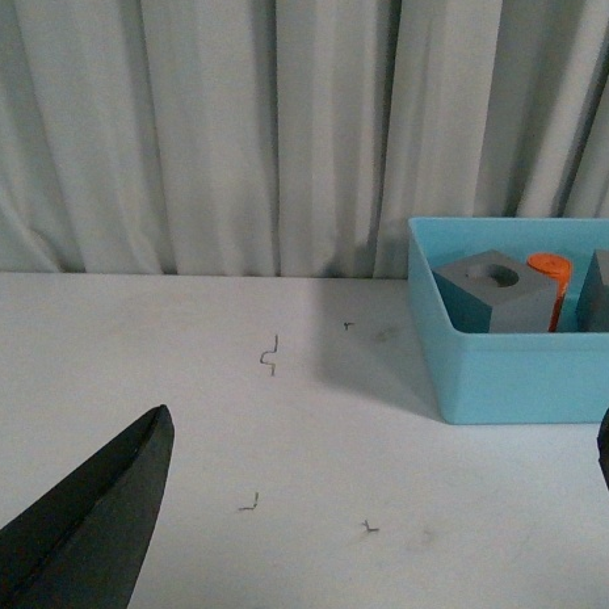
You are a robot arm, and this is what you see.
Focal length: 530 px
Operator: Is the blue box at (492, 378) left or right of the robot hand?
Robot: Right.
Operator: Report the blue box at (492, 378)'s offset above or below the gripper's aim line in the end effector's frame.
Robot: Down 7.9 in.
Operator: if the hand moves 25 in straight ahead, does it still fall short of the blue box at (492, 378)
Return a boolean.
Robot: False
